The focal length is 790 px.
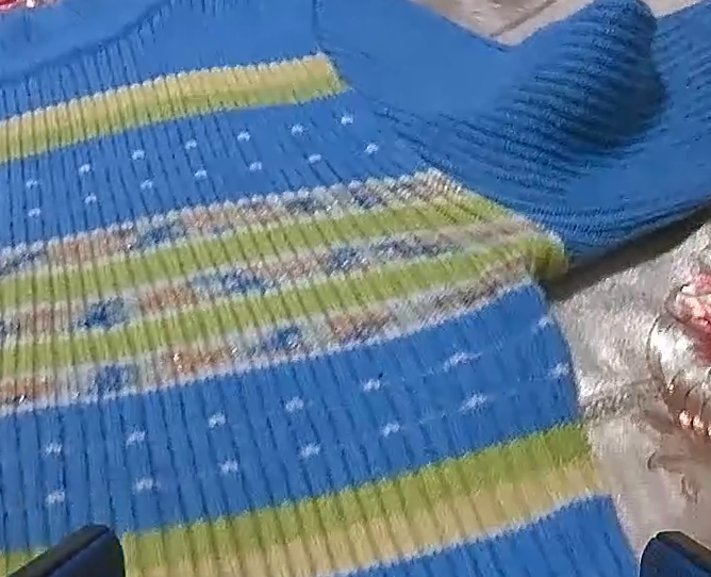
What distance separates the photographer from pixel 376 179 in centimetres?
23.6

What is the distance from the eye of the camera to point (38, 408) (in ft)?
0.629

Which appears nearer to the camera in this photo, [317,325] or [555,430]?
[555,430]

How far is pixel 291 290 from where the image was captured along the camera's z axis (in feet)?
0.708

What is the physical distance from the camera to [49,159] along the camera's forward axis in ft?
0.812

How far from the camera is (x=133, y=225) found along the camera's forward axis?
231 mm

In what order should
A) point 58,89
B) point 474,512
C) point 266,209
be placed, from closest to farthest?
point 474,512 → point 266,209 → point 58,89

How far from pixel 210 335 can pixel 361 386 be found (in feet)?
0.141

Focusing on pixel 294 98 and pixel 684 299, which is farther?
pixel 294 98

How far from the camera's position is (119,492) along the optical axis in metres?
0.179

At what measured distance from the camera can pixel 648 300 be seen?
0.218 meters

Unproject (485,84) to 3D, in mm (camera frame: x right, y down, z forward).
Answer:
(42, -66, 249)

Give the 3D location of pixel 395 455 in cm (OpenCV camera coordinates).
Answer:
(0.9, 4.0, 18.6)

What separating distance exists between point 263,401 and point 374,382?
2.8 cm

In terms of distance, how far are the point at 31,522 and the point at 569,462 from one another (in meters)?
0.131

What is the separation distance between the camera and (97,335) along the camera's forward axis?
0.682 feet

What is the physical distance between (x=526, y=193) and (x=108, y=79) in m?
0.153

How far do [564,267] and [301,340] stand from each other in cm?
7.5

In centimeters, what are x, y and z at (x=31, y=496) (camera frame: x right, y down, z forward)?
(-7.9, 4.9, 17.7)

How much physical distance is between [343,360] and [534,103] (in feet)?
0.329

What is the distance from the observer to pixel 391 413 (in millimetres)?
193

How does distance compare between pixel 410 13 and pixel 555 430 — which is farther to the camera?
pixel 410 13

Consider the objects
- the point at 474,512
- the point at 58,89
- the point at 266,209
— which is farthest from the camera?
the point at 58,89
